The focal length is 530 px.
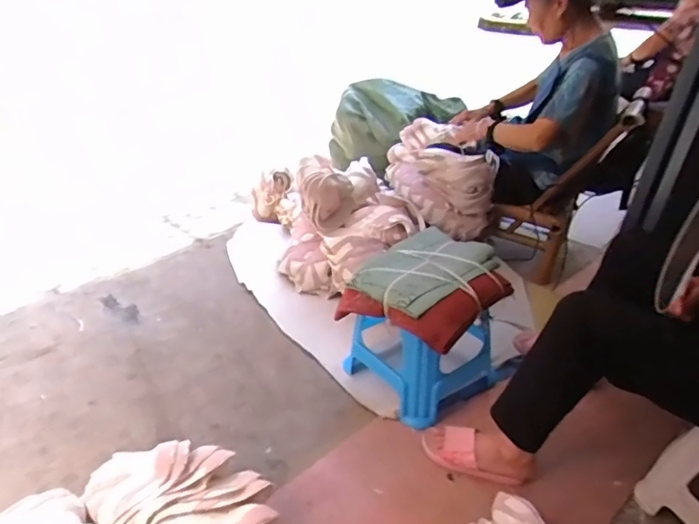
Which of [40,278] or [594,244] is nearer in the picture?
[594,244]

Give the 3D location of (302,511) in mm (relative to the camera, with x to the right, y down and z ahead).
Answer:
(-96, 510, 1074)

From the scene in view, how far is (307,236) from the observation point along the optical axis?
1769mm

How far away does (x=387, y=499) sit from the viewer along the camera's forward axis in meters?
1.108

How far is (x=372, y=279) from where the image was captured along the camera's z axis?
1.240 meters

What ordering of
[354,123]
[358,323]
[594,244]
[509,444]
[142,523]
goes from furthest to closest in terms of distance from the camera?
[354,123]
[594,244]
[358,323]
[509,444]
[142,523]

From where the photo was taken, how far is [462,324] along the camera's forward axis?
3.653ft

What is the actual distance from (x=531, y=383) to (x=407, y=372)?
284 mm

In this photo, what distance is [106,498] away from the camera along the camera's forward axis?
0.983 metres

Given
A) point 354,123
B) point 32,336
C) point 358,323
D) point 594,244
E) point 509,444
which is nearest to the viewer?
point 509,444

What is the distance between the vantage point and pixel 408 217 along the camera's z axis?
1622mm

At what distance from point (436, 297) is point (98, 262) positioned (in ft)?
5.414

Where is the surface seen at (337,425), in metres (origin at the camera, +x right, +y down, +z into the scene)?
(-0.029, 0.398, 1.278)

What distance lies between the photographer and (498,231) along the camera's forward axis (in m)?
1.895

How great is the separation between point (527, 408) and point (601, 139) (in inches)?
36.51

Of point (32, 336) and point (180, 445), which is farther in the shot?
point (32, 336)

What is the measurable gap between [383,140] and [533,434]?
55.51 inches

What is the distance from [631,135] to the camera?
1577 mm

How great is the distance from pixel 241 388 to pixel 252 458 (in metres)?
0.224

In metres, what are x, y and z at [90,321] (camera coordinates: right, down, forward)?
(-0.807, 0.184, 1.638)

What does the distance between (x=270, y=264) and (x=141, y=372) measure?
557mm

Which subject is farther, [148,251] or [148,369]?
[148,251]

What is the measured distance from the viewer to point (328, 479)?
44.16 inches
